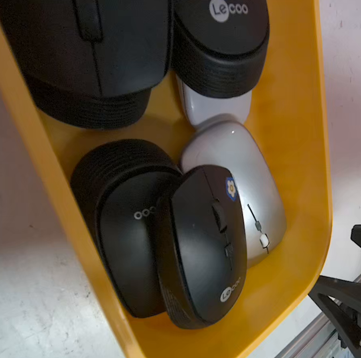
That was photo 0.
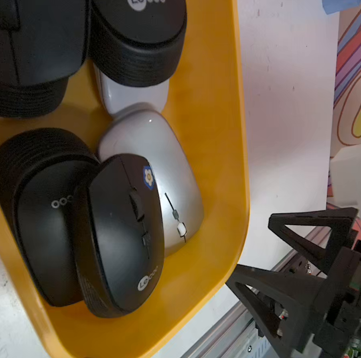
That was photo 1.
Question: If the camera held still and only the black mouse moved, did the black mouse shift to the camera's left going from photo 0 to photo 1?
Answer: Yes

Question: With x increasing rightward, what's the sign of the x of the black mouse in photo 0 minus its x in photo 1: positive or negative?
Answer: Positive

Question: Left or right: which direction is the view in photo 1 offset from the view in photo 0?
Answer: Right

